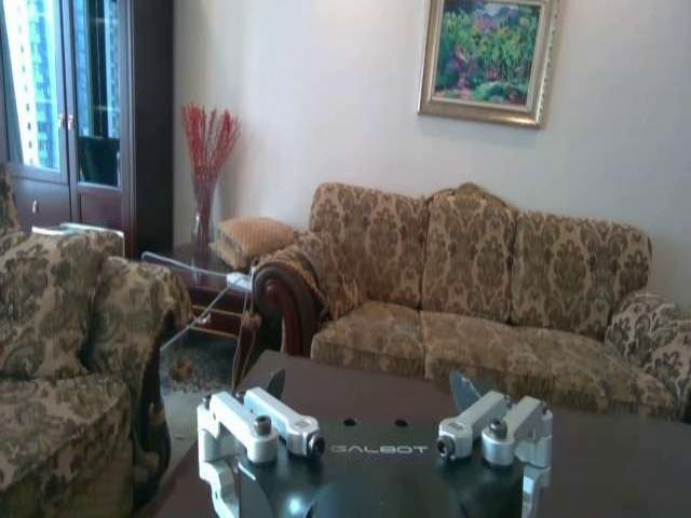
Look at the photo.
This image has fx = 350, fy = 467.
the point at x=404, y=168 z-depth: 245.6 centimeters.
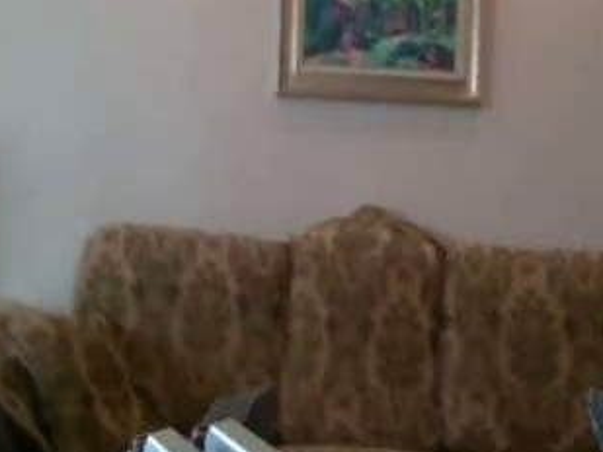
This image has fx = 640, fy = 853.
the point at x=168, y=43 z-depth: 261.5 centimeters.
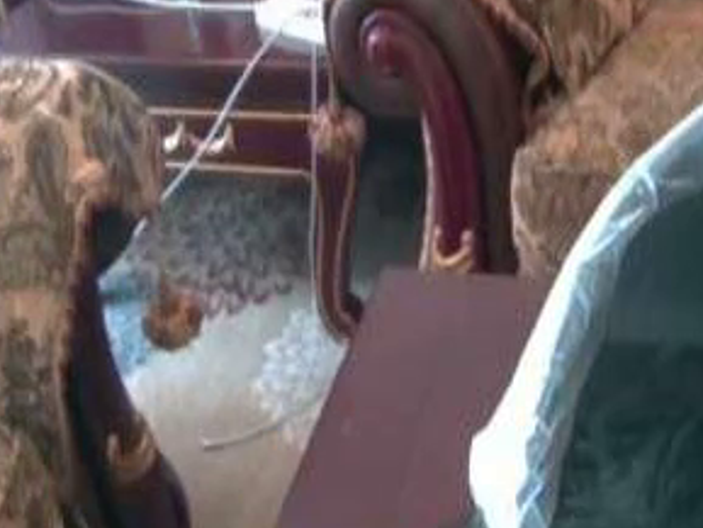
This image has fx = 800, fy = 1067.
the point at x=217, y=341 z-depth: 180.3 centimeters.
